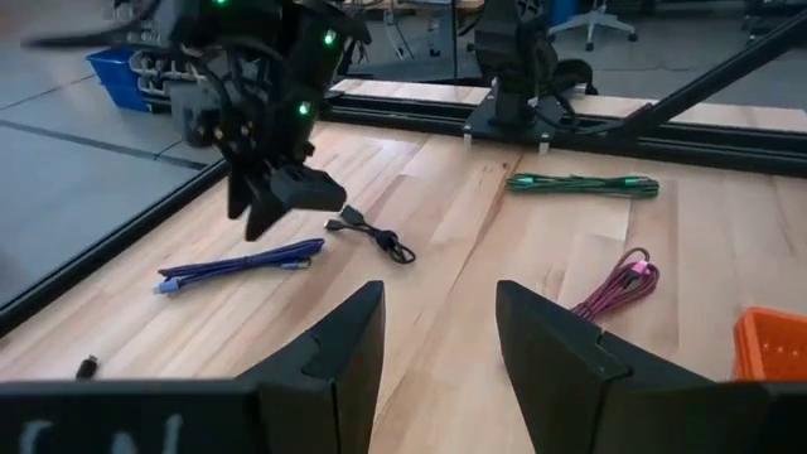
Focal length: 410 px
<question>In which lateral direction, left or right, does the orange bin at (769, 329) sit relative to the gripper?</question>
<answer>Right.</answer>
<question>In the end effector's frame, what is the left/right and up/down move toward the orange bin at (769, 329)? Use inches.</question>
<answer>Right 8.3 in, then down 3.4 in.</answer>
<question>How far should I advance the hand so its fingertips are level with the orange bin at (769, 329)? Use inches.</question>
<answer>4.5 in.</answer>
